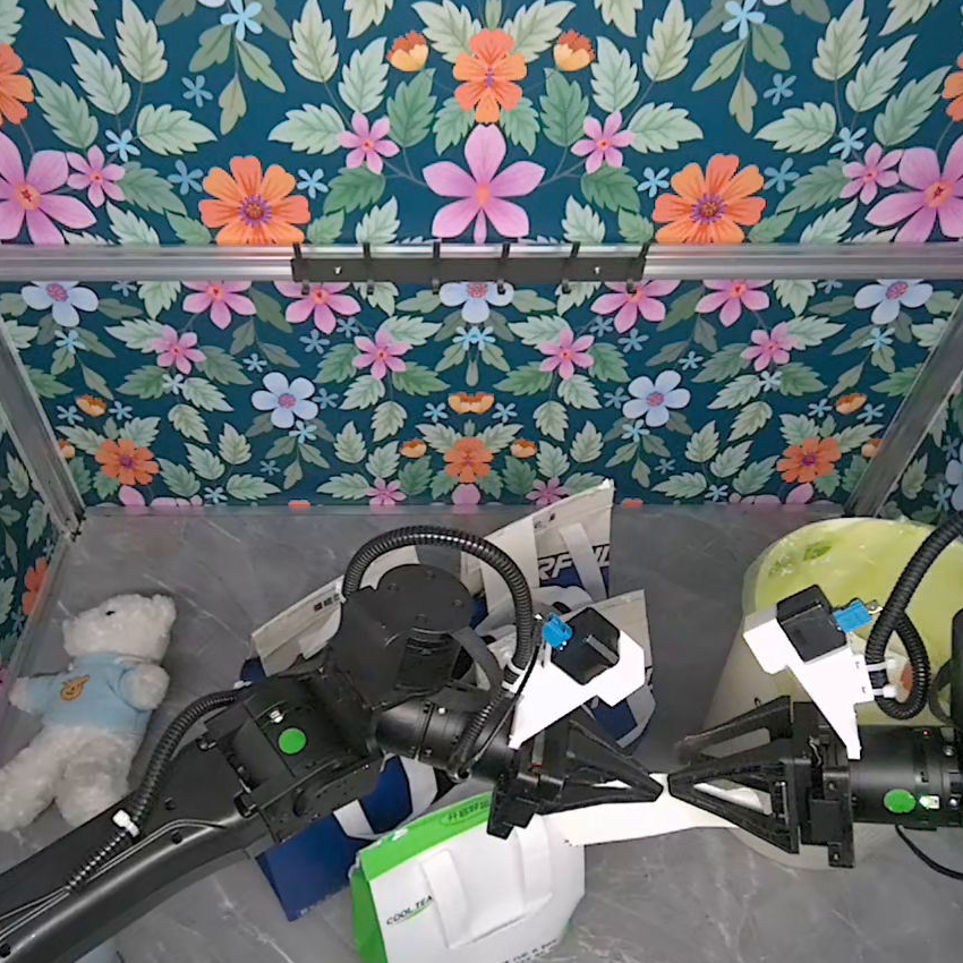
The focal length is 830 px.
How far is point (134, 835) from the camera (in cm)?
43.3
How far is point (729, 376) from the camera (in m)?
1.095
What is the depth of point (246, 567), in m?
1.166
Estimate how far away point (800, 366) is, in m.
1.078
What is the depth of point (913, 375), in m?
1.089
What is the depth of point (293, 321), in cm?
102.8
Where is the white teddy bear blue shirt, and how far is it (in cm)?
(73, 753), 91.5 cm
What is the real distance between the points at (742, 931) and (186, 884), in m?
0.636
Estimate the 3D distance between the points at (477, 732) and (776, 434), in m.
0.865
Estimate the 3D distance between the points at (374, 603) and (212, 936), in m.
0.563
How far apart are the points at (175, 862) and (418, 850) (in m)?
0.274
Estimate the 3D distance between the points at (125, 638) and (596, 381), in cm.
68.2
